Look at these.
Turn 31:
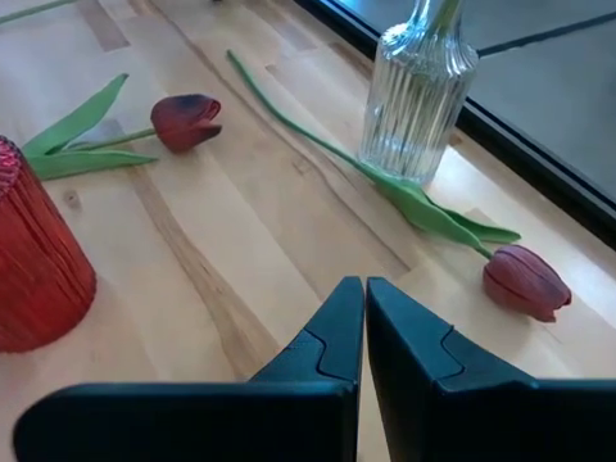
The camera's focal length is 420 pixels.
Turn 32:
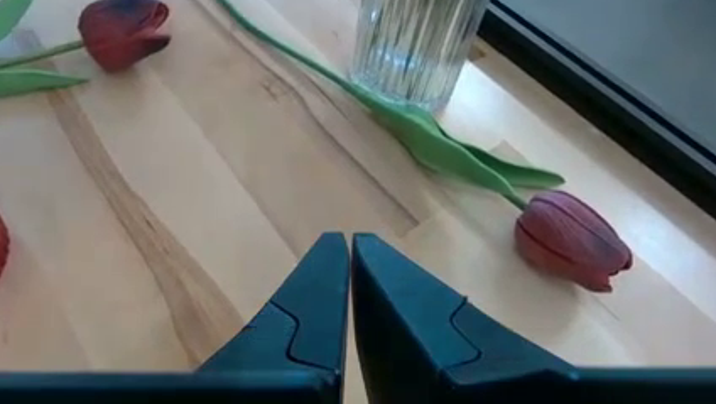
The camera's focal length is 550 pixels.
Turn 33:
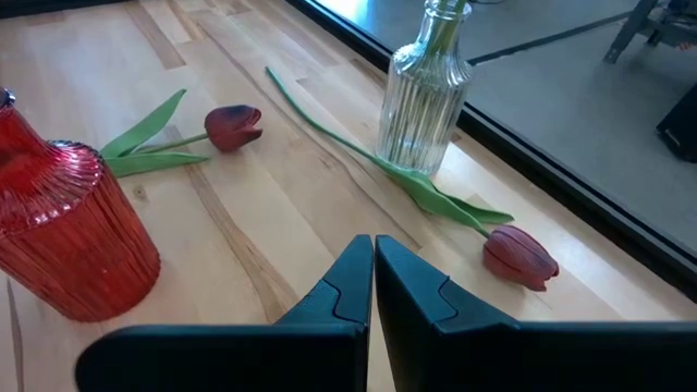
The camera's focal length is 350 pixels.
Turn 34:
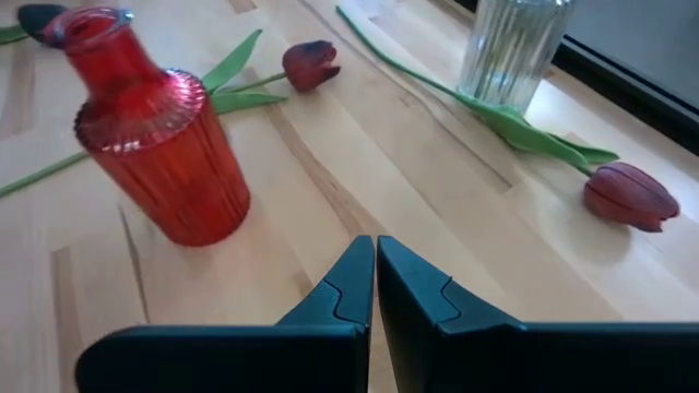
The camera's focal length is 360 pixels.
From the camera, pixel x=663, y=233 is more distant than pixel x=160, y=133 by 2.4 in.
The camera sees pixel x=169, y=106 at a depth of 6.0 in.
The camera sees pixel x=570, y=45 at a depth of 11.6 in.
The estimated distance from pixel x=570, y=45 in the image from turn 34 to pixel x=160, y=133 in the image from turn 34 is 12.6 in.
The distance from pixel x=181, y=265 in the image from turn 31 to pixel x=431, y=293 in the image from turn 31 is 5.6 in.
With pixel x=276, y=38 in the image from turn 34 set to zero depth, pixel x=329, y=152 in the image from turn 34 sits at -3.4 in.
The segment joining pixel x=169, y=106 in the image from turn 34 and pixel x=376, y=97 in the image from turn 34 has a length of 6.9 in.
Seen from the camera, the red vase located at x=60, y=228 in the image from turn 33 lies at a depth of 5.8 in.
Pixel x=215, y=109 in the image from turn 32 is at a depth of 10.8 in.
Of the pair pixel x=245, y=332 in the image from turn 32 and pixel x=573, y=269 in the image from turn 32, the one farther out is pixel x=573, y=269 in the image from turn 32.
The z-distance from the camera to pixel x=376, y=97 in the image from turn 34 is 11.4 in.
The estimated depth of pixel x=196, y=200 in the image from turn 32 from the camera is 9.4 in.
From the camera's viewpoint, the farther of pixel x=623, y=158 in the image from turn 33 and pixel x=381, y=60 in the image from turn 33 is pixel x=623, y=158 in the image from turn 33.
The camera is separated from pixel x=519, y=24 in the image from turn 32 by 13.0 in.
